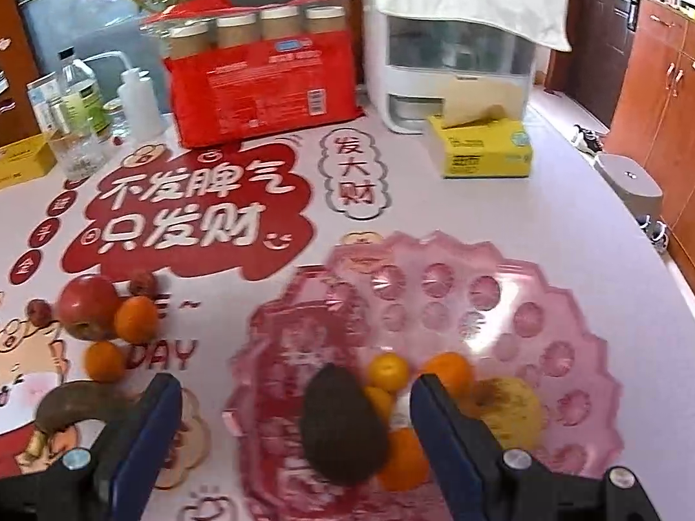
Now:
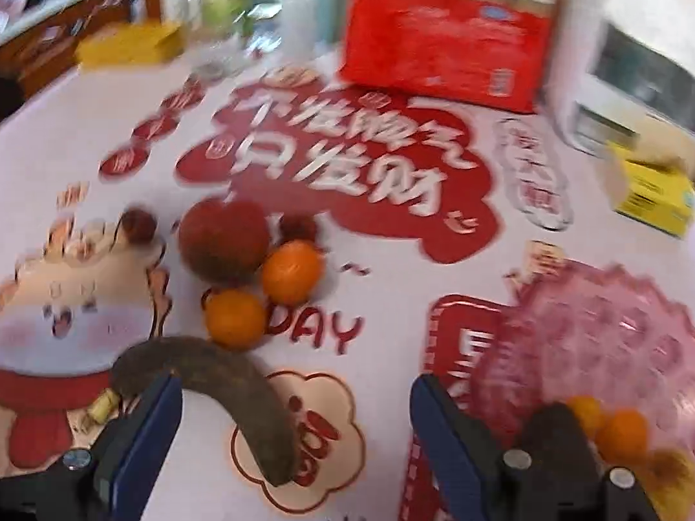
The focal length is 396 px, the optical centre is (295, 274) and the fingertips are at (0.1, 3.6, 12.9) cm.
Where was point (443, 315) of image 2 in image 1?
[260, 321]
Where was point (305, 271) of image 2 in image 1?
[139, 317]
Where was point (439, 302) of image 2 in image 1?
[257, 311]
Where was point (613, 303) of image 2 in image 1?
[403, 267]
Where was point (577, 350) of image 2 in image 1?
[378, 317]
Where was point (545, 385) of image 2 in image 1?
[352, 354]
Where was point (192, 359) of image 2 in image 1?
[79, 396]
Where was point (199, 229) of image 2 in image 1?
[67, 306]
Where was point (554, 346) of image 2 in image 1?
[353, 320]
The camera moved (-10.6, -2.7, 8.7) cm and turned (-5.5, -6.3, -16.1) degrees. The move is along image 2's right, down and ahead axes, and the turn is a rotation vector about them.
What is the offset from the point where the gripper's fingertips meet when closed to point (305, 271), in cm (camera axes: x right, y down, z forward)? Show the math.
Same point in image 1: (139, 317)
Lens distortion: too large to triangulate
Depth by eye ~ 25.4 cm
Right of the camera = (x - centre x) * depth / focal length = (305 - 295) * 25.4 / 396 = 0.6 cm
Down from the camera = (y - centre y) * depth / focal length = (271 - 274) * 25.4 / 396 = -0.2 cm
From the fingertips = (right, down, depth) - fingertips = (0.6, -0.2, 25.4) - (0.1, 3.6, 12.9) = (0.5, -3.8, 12.5) cm
Between the fingers? no
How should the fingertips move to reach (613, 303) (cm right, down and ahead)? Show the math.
Same point in image 1: (403, 267)
Lens distortion: too large to triangulate
Depth by eye ~ 21.9 cm
Right of the camera ~ 23.2 cm
Down from the camera ~ 2.1 cm
From the fingertips = (right, down, depth) - fingertips = (23.2, 2.1, 21.9) - (0.1, 3.6, 12.9) = (23.1, -1.5, 9.0) cm
Between the fingers? no
